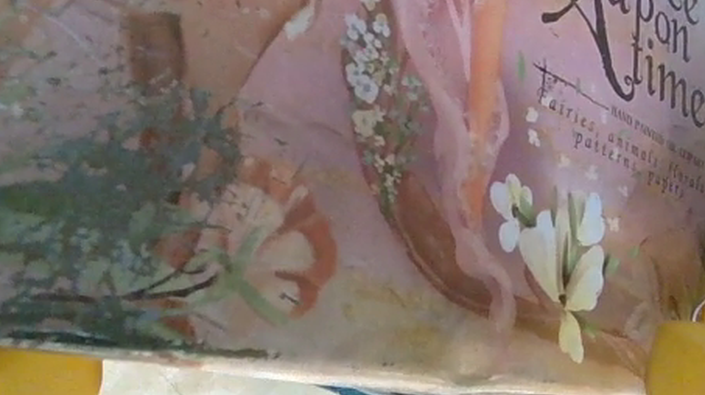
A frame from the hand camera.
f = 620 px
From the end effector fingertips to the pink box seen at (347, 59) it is 4.5cm.
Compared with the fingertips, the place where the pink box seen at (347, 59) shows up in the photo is higher.
